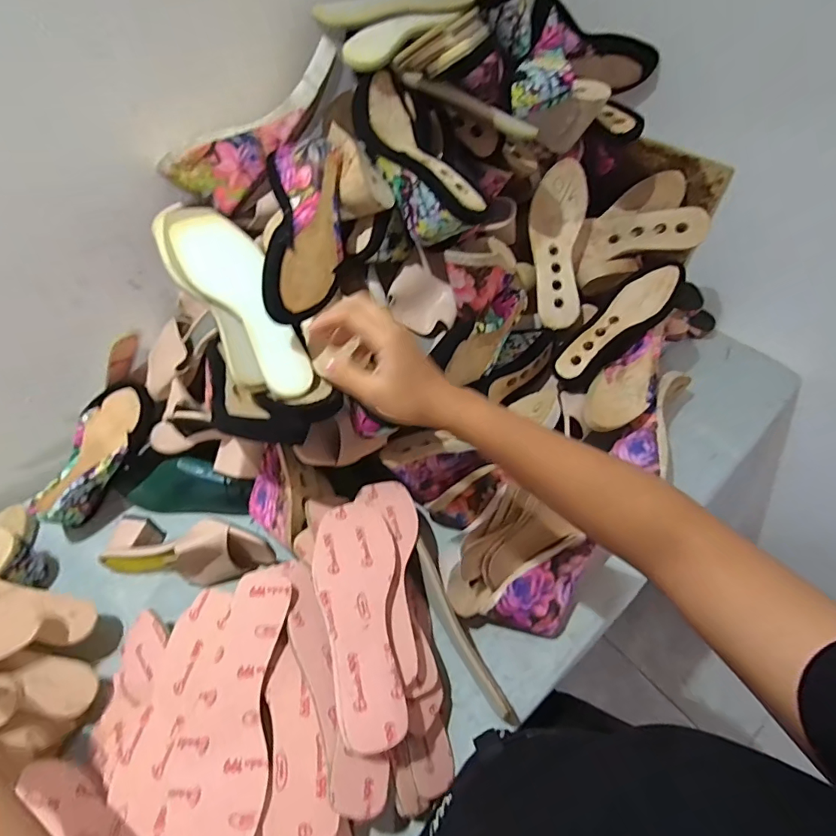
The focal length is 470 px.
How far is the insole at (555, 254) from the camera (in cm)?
70.7
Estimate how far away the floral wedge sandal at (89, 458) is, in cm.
63.9
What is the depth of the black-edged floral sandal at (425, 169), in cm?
54.4
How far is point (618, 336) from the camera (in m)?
0.650
